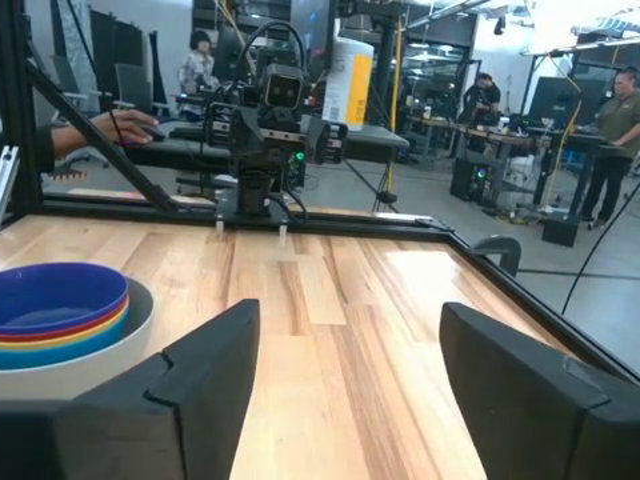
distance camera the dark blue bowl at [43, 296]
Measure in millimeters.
362

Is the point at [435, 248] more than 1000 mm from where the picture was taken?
no

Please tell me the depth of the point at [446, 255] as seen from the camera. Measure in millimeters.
748

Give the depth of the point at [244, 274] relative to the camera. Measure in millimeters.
581

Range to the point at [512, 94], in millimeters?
4887

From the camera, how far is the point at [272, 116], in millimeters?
564

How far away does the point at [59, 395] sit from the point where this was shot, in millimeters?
289

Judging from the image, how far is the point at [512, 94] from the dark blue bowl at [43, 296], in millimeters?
5398

